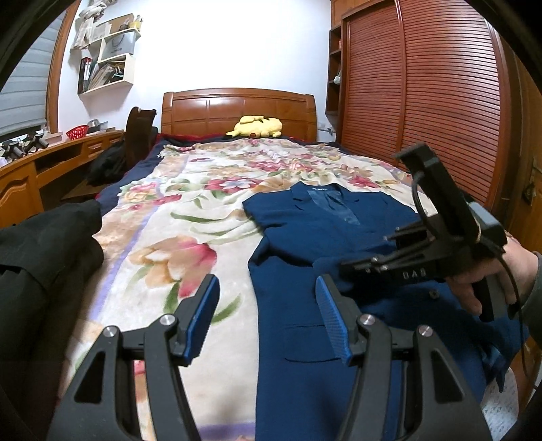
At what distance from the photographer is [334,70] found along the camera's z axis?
1.668m

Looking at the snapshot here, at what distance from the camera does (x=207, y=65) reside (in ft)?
4.819

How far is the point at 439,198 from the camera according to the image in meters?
0.119

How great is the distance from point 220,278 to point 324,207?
0.345 meters

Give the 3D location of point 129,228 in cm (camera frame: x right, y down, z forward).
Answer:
(-30.9, 0.7, 38.5)

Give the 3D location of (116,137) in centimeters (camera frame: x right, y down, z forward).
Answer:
(-136.4, -78.5, 136.8)

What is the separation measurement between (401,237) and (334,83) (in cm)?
217.7

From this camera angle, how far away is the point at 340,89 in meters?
1.474

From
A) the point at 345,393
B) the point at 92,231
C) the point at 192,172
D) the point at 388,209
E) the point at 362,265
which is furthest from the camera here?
the point at 192,172

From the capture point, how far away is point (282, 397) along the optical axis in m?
0.125

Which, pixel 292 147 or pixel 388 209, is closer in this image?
pixel 388 209

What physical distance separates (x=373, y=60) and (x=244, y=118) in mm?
1182

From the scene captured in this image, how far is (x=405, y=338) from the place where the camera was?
0.211 ft

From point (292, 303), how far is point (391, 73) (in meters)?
1.537

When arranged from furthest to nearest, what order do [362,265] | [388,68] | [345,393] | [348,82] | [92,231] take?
[348,82] → [388,68] → [92,231] → [362,265] → [345,393]

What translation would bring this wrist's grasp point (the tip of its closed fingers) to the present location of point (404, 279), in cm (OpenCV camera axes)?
(10.9, 0.8, 0.7)

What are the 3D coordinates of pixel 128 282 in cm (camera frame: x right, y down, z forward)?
(-20.9, 8.5, 25.1)

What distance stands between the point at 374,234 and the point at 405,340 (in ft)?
1.224

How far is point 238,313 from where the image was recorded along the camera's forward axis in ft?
0.773

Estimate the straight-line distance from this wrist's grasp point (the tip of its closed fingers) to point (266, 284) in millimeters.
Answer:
135

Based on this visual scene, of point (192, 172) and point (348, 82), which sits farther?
point (348, 82)

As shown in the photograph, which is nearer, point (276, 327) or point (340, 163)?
point (276, 327)

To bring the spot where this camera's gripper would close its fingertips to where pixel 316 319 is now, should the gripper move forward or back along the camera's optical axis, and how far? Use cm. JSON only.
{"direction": "forward", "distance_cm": 8.1}

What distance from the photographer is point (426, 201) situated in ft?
2.059

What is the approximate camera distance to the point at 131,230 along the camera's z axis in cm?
37.8

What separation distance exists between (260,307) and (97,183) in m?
1.242

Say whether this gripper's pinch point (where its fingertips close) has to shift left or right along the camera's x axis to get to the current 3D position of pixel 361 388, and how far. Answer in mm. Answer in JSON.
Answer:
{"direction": "right", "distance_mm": 27}
